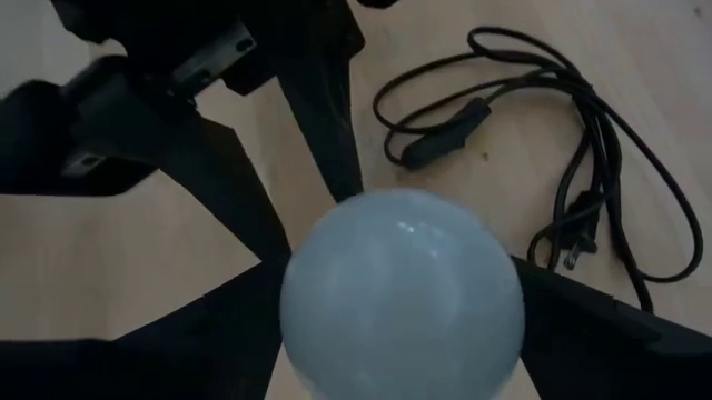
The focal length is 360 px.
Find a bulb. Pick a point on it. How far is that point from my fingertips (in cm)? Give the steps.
Where the fingertips would meet: at (392, 262), depth ≈ 10.9 cm
Bulb: at (402, 311), depth ≈ 6.7 cm
Ahead = object depth − fingertip depth = 6.7 − 10.9 = -4.2 cm
Right of the fingertips ≈ -0.2 cm
Down from the fingertips ≈ 0.2 cm
Distance = √(ahead² + right² + down²) = √((-4.2)² + (-0.2)² + 0.2²) = 4.2 cm
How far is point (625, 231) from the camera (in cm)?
22.0
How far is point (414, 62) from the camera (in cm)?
26.6
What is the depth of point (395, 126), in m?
0.253
